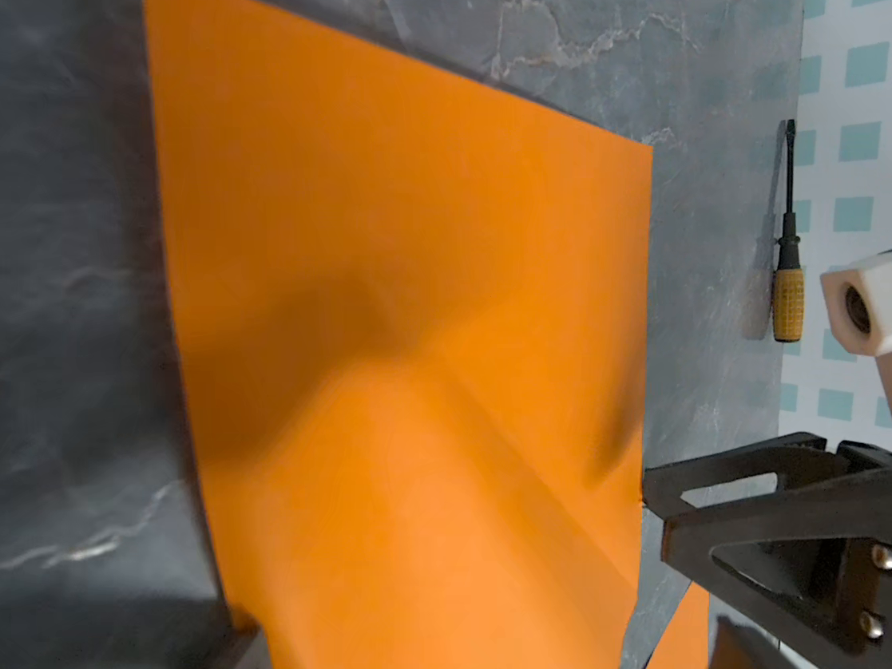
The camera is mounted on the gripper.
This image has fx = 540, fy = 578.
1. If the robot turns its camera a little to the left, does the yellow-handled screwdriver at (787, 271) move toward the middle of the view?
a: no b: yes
a: no
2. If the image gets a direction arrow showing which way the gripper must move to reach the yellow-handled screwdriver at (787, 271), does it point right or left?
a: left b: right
b: right
